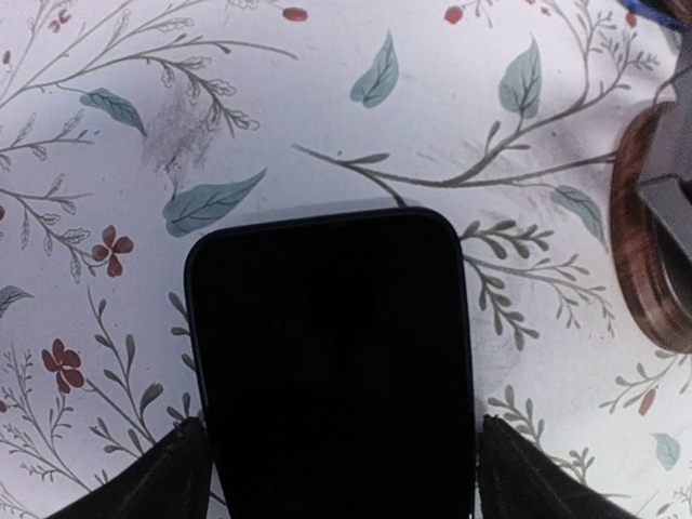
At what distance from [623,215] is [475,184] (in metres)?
0.050

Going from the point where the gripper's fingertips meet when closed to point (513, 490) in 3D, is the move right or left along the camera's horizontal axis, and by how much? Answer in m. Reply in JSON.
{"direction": "right", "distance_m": 0.043}

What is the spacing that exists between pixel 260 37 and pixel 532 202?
9.4 centimetres

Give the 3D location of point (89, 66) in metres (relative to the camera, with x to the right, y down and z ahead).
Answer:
(-0.089, -0.066, 0.097)

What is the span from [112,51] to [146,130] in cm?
3.8

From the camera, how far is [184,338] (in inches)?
3.75

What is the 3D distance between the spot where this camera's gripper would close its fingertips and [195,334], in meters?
0.051

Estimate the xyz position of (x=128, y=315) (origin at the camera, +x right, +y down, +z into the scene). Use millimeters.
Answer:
(-64, 18, 96)

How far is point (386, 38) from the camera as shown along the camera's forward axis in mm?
96

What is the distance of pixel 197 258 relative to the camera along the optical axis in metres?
0.094

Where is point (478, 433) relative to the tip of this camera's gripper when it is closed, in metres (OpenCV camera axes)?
(0.039, 0.000, 0.001)

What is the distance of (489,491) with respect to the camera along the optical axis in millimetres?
84

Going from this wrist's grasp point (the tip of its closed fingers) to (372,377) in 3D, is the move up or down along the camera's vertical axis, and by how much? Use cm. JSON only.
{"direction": "up", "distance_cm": 1.9}

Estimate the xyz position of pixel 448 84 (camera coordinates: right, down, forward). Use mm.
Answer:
(30, -49, 96)

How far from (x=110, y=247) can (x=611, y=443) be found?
7.00 inches

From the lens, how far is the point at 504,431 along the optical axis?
83 mm

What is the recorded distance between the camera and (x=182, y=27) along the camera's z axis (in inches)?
3.79

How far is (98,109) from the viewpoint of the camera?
96 millimetres

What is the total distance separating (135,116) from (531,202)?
12.1 centimetres

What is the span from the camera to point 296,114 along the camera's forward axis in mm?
96

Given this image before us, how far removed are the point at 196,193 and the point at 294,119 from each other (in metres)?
0.034

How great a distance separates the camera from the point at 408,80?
9.6 cm
